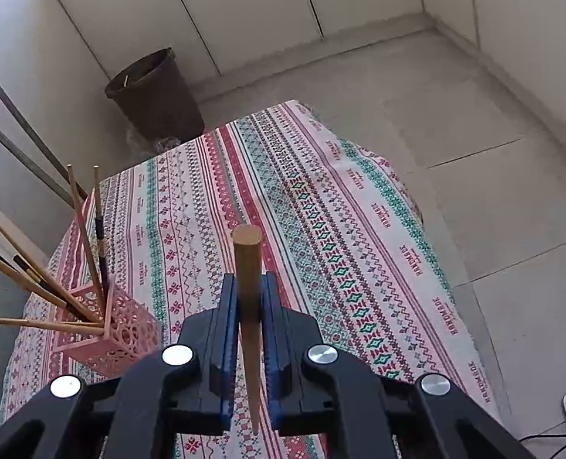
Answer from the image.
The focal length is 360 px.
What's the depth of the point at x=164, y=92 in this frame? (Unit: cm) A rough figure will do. 99
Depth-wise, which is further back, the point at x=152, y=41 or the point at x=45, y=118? point at x=152, y=41
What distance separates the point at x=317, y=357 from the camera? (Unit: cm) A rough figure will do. 8
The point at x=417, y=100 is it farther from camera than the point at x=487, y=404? yes
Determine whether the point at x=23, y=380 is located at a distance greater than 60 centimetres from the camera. no
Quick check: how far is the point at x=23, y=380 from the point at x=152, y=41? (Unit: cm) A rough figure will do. 113
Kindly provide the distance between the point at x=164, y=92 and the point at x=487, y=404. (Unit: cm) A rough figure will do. 107
